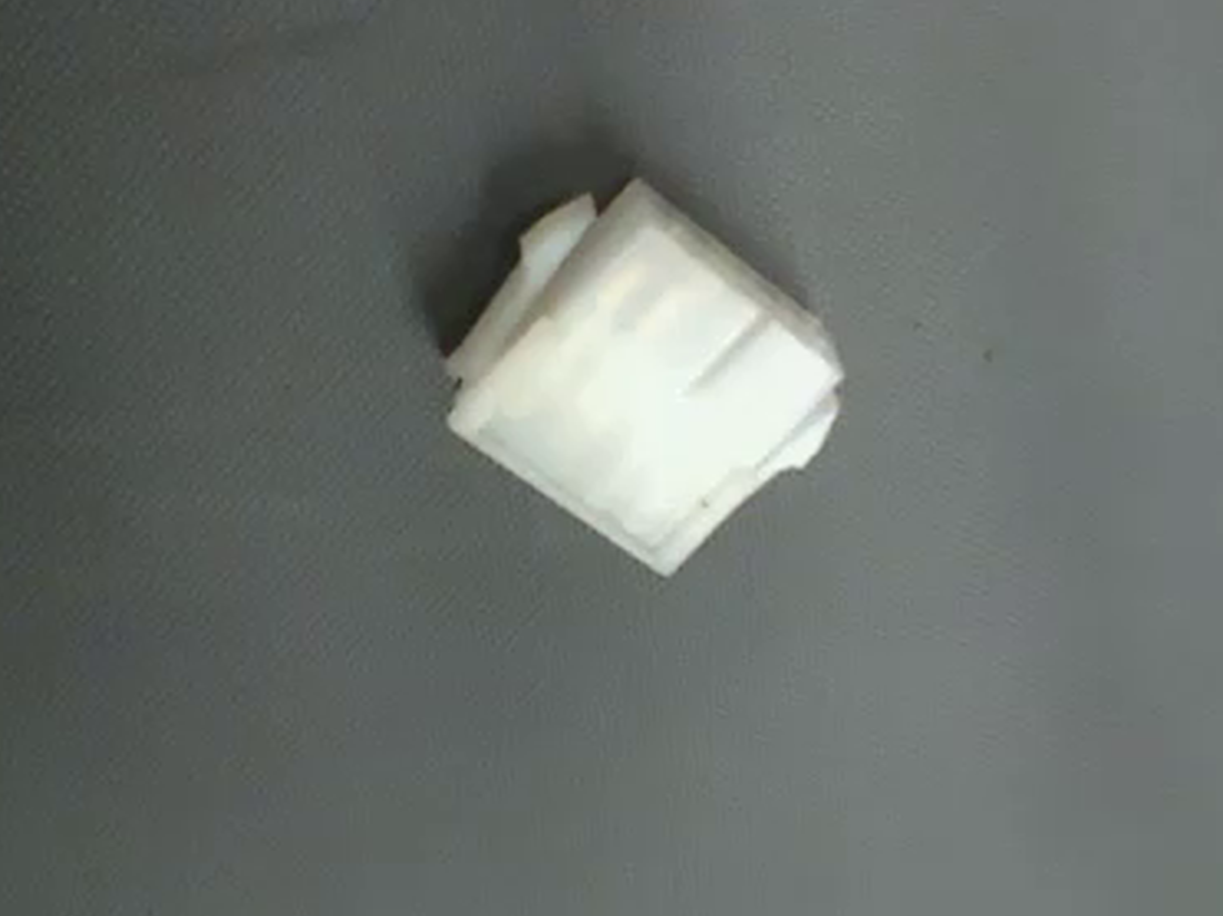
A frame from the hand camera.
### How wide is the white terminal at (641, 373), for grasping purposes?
3.0 centimetres

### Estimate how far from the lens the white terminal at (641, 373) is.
16.7 centimetres

